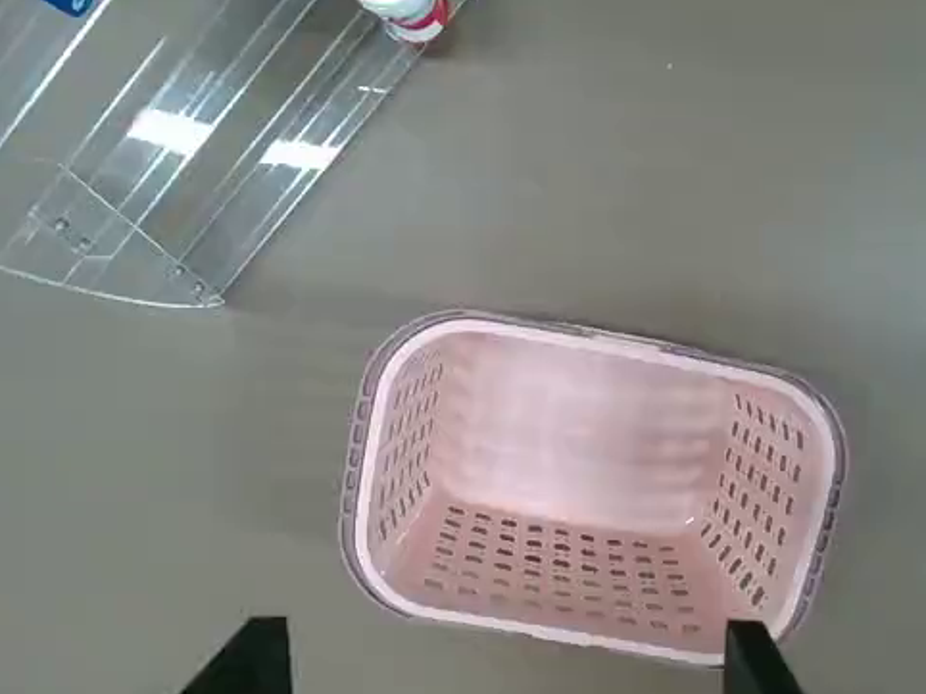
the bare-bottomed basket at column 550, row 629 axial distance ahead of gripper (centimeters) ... 30.7
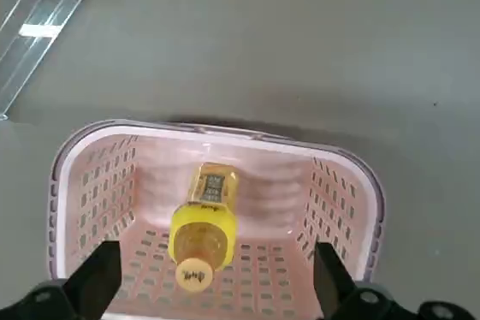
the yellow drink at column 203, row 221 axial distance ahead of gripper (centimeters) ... 13.1
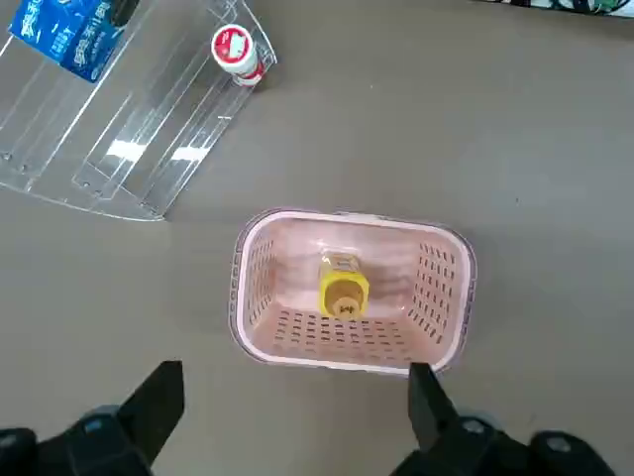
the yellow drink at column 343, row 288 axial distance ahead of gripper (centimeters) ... 29.6
